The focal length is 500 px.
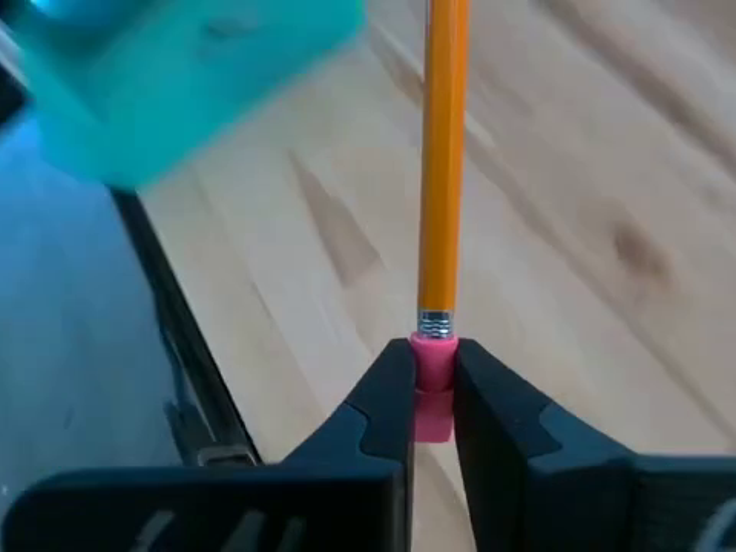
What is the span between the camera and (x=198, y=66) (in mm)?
412

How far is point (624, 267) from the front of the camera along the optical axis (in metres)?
0.26

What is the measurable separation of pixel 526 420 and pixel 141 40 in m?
0.49

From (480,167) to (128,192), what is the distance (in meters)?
0.28

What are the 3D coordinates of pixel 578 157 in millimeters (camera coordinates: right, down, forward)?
(124, -70, 287)

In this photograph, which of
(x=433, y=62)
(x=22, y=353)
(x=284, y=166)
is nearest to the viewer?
(x=433, y=62)

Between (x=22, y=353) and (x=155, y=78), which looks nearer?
(x=155, y=78)

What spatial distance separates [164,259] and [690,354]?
0.34 meters

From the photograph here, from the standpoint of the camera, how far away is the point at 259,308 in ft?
1.10

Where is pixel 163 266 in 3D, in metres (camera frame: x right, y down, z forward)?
(-0.150, -0.007, 0.374)

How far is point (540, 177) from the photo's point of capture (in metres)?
0.29

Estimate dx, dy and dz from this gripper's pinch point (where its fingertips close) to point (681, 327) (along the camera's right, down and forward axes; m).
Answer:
(0.144, 0.007, 0.137)

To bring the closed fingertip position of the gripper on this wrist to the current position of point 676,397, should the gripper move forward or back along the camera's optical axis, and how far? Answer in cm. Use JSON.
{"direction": "forward", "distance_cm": 12.9}

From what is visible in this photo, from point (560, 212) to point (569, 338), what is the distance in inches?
2.87

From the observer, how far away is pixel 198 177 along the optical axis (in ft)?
1.27

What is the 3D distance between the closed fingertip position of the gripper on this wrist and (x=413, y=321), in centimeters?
18.8

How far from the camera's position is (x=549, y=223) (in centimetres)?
28.3

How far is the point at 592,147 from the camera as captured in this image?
28.6 cm

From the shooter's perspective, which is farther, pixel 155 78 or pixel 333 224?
pixel 155 78

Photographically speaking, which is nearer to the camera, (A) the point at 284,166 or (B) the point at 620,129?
(B) the point at 620,129

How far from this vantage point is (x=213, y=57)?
40.9 cm

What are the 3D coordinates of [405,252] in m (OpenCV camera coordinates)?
(0.024, -0.015, 0.310)

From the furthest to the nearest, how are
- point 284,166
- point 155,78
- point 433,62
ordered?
point 155,78 → point 284,166 → point 433,62

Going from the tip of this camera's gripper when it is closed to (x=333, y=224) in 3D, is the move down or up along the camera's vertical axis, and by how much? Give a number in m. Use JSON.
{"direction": "up", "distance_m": 0.053}

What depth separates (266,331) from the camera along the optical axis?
32.9 centimetres

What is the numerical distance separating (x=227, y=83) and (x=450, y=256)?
1.146 ft

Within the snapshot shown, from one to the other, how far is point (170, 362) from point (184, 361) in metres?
0.01
